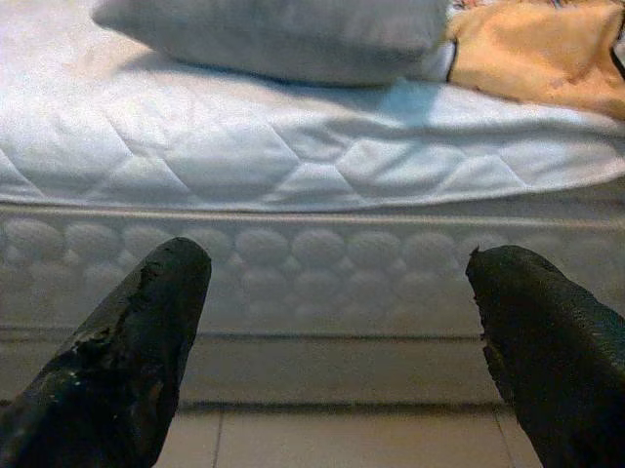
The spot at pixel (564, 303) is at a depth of 7.0cm.
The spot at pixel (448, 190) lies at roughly 45.3cm from the camera.
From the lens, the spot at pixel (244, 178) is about 43.6cm away.
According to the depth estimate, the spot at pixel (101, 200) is 44.2cm from the camera.
